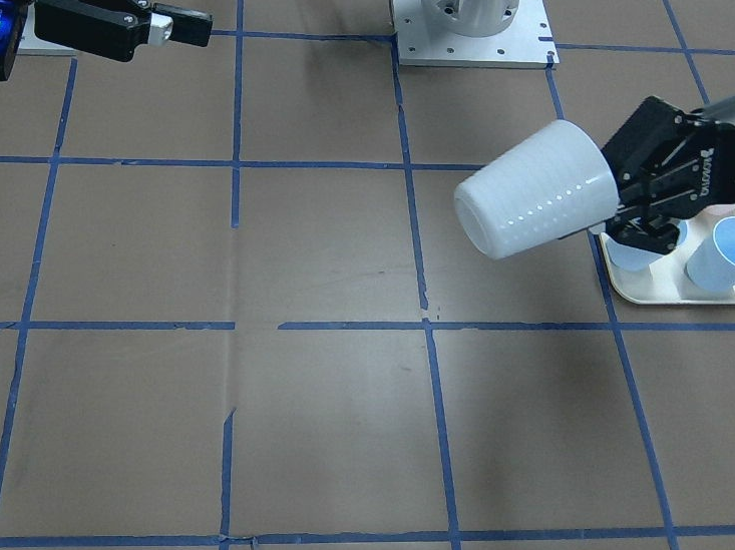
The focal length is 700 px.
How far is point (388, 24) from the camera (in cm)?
110.8
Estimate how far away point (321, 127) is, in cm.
100.3
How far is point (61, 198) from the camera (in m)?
0.934
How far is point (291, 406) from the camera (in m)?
0.803
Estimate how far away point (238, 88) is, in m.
1.030
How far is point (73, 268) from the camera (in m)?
0.879
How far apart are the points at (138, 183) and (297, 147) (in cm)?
22.6
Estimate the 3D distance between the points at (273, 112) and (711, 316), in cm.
63.9
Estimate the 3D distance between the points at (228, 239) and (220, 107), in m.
0.220
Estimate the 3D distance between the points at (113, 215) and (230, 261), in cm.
16.8
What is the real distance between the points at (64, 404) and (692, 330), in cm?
76.8
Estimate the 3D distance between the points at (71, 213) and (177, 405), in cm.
29.6
